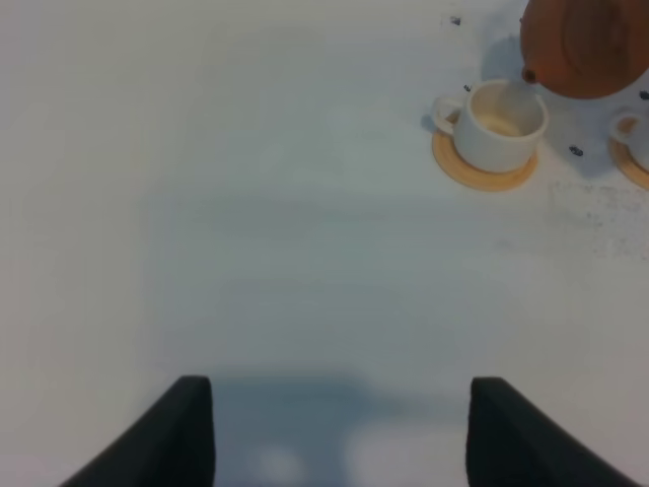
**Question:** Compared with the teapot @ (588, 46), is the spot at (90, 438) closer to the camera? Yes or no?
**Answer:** yes

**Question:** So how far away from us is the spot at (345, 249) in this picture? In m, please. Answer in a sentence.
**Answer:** In camera coordinates, the spot at (345, 249) has a depth of 0.384 metres.

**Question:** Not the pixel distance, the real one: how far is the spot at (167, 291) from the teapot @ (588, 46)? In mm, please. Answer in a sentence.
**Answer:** The distance separating the spot at (167, 291) and the teapot @ (588, 46) is roughly 280 millimetres.

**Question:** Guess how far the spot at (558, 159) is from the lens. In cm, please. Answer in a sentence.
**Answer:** The z-distance from the camera to the spot at (558, 159) is 44.0 centimetres.

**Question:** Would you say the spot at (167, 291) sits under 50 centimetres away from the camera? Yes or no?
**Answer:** yes

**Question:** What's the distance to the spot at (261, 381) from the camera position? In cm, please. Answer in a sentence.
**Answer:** In camera coordinates, the spot at (261, 381) has a depth of 33.0 centimetres.

